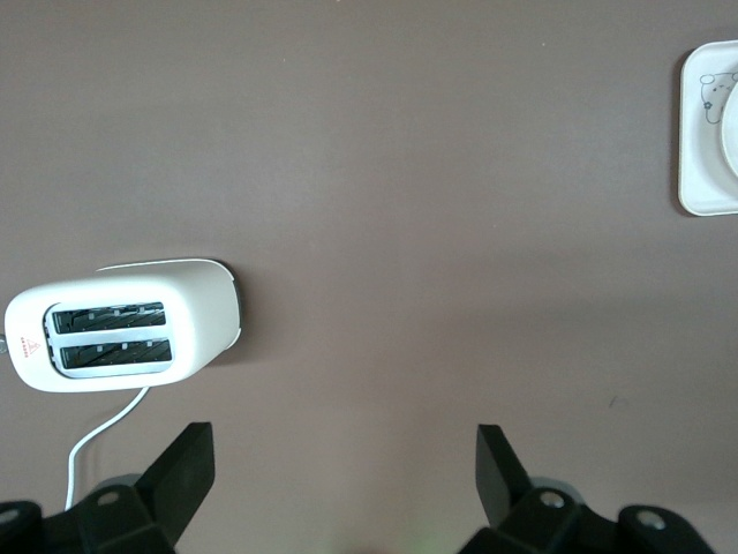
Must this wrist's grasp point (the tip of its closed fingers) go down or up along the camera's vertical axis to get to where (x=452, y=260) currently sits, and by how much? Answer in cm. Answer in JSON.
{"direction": "up", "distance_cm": 9.3}

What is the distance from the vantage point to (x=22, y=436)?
689mm

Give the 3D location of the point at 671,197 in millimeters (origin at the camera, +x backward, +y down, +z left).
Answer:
(-608, -115, -410)

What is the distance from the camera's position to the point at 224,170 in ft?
2.033

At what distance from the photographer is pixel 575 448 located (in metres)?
0.666

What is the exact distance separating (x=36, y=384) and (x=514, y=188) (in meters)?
0.641

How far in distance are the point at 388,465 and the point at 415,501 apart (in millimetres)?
73

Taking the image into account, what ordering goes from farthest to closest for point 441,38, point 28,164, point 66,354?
point 28,164 → point 441,38 → point 66,354

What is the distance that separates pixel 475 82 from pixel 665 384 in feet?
1.678

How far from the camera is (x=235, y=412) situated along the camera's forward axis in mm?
674

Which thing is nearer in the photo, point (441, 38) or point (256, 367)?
point (441, 38)

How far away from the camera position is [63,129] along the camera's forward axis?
2.025 feet

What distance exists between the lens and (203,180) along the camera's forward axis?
0.623 meters

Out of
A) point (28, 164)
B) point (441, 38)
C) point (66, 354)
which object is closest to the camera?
point (66, 354)

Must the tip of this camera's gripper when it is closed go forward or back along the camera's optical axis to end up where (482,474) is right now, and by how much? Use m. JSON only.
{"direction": "back", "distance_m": 0.025}

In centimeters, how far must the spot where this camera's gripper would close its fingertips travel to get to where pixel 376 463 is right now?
55.8

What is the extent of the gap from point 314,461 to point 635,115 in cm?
67.0

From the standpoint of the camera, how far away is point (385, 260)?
0.632m

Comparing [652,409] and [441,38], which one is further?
[652,409]

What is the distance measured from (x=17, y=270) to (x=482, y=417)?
0.719m

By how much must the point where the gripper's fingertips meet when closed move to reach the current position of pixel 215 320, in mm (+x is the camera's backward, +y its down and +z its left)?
(-384, -15, 183)

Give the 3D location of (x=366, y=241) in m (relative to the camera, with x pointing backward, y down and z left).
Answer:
(-0.629, -0.056, 0.009)

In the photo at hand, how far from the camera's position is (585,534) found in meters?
0.099

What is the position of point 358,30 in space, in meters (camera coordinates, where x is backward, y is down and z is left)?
(-0.587, -0.332, 0.019)

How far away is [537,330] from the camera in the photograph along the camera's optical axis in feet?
2.104

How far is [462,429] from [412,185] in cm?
36.7

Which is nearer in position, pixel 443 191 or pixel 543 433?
pixel 443 191
